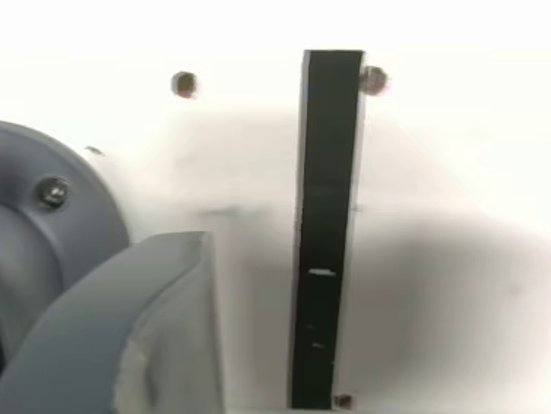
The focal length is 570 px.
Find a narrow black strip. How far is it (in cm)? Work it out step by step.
Position in the image: (329, 233)
Opposite edges: (295, 227), (348, 231)
Span in pixels = √((348 - 295)² + (231 - 227)²) = 53 px
Actual span ≈ 2.0 cm
Depth = focal length · actual span / span in pixels = 570 · 2.0 / 53 = 21.5 cm
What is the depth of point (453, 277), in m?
0.22
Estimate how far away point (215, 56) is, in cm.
19.2
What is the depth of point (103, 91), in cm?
20.0
